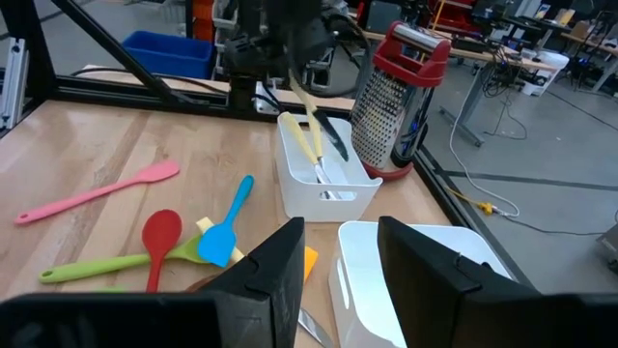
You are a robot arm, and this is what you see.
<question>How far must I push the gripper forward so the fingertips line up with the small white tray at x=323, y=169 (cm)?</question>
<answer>~39.8 centimetres</answer>
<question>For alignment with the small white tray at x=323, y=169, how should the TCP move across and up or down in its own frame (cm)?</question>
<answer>right: 1.2 centimetres, then down: 11.8 centimetres</answer>
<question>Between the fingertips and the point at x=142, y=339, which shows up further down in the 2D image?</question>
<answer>the point at x=142, y=339</answer>
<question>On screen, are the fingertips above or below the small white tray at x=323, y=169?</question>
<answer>below</answer>
